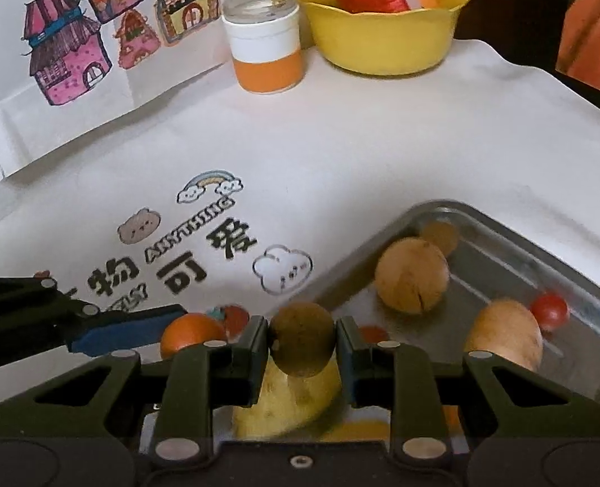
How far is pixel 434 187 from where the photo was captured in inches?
13.38

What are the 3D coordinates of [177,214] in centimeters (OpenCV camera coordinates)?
(-10.5, -2.5, 35.1)

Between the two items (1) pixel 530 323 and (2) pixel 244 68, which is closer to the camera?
(1) pixel 530 323

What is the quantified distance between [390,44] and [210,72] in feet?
0.797

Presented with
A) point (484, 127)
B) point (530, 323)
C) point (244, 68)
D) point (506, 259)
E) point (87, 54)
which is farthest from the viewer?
point (244, 68)

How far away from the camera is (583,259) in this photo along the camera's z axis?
0.269m

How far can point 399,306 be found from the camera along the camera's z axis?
0.254 meters

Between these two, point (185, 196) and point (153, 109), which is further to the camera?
point (153, 109)

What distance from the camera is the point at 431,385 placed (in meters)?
0.076

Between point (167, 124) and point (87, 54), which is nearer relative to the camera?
point (87, 54)

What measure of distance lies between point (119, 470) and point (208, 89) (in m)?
0.499

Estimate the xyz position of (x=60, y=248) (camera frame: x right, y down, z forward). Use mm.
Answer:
(-217, 6, 338)

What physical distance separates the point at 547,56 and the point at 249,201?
67.8cm

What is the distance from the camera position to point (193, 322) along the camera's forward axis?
203mm

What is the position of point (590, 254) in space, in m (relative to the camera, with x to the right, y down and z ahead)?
(0.225, 0.011, 0.271)

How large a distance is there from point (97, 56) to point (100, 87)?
0.034 metres

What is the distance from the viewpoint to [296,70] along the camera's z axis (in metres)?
0.458

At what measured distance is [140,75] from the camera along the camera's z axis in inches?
15.46

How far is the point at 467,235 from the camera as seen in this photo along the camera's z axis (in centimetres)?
30.0

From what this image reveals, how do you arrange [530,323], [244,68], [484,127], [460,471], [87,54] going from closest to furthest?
1. [460,471]
2. [530,323]
3. [87,54]
4. [484,127]
5. [244,68]

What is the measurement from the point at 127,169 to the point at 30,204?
0.117 m

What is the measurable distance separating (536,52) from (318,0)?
503mm

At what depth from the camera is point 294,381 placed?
19.3 centimetres
